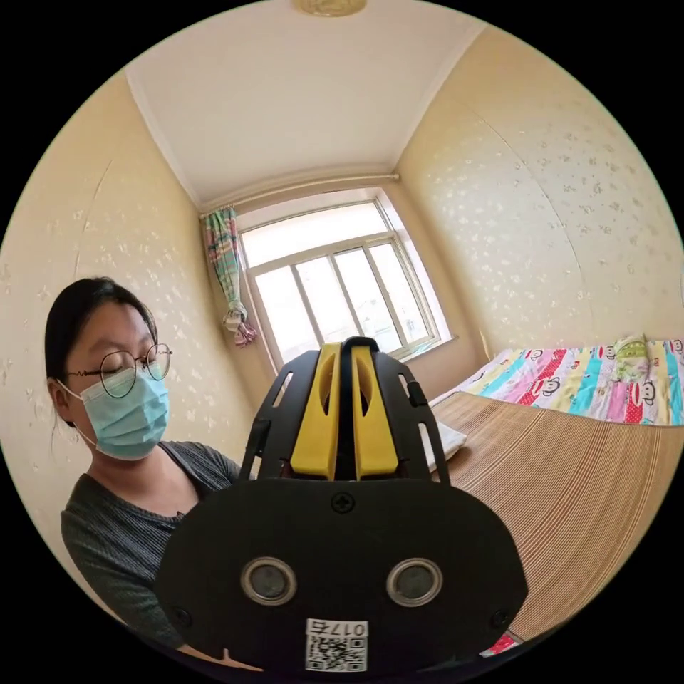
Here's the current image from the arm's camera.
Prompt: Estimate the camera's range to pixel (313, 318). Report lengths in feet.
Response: Relative to the camera, pixel (313, 318) sits at a depth of 7.0 feet.

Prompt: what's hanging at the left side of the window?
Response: a colourful plaid curtain

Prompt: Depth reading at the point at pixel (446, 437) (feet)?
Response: Looking through the camera, the point at pixel (446, 437) is about 3.1 feet away.

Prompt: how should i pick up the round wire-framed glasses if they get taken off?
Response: gently, by the frame, not the lenses

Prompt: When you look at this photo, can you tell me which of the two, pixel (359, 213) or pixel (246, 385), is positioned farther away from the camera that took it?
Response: Comparing pixel (246, 385) and pixel (359, 213), the more distant object is pixel (359, 213).

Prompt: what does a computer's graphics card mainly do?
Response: renders images for the display

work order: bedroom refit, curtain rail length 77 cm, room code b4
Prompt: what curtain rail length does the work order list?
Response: 77 cm

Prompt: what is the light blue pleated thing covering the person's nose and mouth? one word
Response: mask

